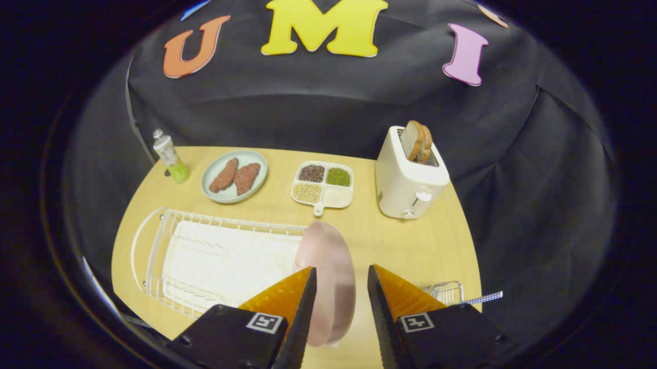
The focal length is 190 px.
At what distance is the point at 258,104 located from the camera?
0.54 m

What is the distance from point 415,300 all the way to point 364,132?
24.58 inches

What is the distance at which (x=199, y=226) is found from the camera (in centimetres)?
37.8

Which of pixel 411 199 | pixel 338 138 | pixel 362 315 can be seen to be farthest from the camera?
pixel 338 138

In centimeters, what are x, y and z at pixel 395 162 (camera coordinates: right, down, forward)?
(14.2, -5.5, 38.2)

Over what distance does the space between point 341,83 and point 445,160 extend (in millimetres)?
562

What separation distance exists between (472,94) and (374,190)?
55.4 cm

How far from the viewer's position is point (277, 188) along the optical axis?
0.50 metres

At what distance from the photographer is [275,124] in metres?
0.61

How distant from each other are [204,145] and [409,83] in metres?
0.82

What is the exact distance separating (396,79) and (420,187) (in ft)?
1.30

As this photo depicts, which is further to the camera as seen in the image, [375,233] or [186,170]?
[186,170]

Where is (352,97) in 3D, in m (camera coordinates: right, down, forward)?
(0.069, -0.317, 0.525)

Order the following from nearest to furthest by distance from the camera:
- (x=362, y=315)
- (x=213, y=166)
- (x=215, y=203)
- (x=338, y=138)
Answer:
(x=362, y=315) < (x=215, y=203) < (x=213, y=166) < (x=338, y=138)

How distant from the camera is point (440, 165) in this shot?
0.36 m

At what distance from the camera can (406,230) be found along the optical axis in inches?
16.83

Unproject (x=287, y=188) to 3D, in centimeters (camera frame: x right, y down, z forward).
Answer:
(-11.1, 1.3, 50.1)

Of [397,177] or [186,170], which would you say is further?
[186,170]

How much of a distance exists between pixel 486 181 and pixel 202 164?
1.28 meters

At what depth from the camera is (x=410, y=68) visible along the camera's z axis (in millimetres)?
415

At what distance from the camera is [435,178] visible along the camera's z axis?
0.34 m

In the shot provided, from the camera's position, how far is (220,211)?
1.392 ft
